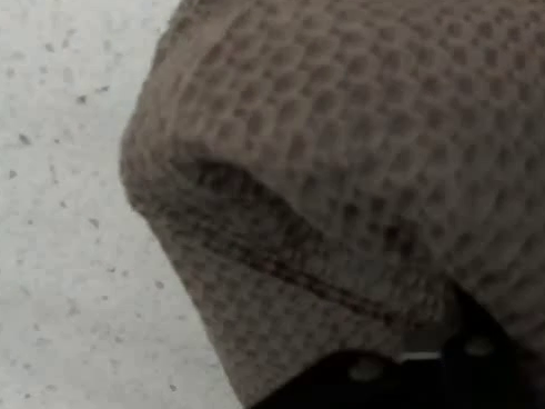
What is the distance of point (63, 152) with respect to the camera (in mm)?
220

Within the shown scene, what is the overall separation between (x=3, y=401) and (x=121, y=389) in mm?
38

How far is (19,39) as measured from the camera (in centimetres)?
20.9

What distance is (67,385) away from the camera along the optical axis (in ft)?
0.822

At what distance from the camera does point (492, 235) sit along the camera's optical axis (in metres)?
0.120

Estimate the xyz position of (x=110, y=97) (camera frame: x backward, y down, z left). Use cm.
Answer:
(-21.2, -2.7, 4.1)

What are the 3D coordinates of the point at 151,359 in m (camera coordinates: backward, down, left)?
(-0.243, 0.046, 0.035)

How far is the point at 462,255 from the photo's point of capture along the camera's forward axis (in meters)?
0.121

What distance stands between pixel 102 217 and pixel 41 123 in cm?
2.9

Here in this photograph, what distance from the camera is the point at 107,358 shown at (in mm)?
245

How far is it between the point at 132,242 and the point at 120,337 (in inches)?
1.25

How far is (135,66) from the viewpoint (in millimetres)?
207

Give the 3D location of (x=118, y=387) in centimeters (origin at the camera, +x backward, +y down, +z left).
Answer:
(-24.8, 5.5, 4.6)

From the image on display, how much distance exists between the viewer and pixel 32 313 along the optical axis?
24.2 centimetres

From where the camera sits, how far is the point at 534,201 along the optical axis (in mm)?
122
